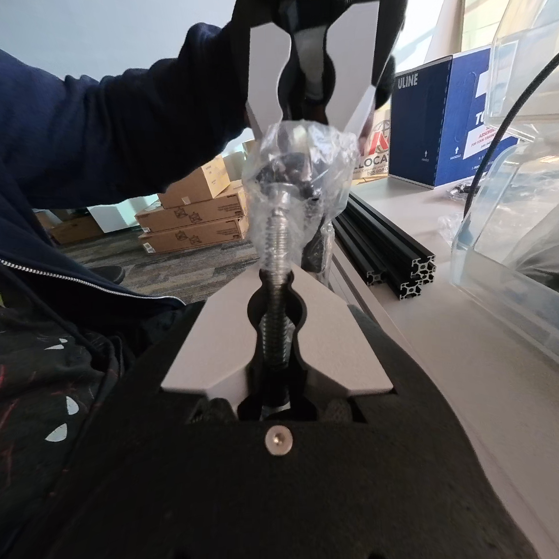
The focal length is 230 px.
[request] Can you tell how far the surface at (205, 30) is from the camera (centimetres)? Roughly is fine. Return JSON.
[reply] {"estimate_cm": 22}
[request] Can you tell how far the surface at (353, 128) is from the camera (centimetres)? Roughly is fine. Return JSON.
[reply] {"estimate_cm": 12}
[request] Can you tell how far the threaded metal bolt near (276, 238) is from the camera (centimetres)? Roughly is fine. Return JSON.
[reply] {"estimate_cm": 11}
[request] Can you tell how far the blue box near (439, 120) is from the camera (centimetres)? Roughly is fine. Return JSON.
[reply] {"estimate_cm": 54}
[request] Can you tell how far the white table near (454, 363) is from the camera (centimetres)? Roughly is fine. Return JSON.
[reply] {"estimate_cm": 25}
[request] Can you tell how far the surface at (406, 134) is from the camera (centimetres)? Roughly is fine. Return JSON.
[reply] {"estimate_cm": 66}
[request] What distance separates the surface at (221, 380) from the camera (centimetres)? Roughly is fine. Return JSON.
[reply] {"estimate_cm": 7}
